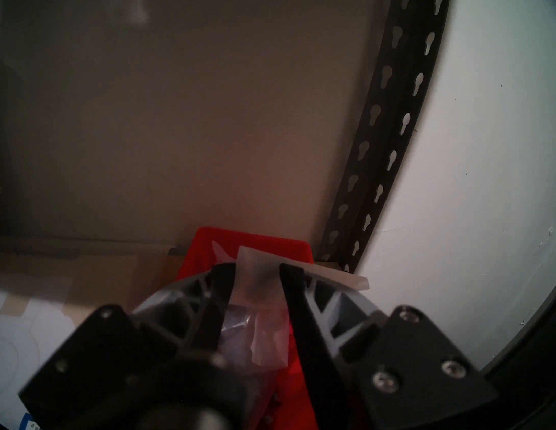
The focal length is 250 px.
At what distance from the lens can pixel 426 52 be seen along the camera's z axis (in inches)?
7.72

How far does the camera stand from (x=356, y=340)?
75 millimetres

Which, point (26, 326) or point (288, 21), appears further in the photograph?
point (288, 21)

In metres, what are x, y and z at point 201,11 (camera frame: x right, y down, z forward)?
(-0.064, -0.174, 0.181)

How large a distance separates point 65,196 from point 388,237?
42.5cm

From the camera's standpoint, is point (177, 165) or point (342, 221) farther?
point (342, 221)

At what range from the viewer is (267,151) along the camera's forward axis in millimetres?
262

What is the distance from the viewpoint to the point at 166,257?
0.225m

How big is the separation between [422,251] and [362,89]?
27.8 cm

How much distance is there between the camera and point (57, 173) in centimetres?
23.0

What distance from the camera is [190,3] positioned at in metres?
0.176

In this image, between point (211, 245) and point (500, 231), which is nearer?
point (211, 245)

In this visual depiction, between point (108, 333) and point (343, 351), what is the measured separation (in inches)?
2.72

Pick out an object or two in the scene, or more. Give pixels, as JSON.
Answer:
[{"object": "white disc", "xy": [5, 338]}]

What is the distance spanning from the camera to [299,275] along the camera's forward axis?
11.1cm

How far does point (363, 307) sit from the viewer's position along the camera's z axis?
88 millimetres

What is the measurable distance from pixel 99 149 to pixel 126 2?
14.3cm

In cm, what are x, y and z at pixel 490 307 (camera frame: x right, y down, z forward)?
(54.5, 23.9, 56.8)
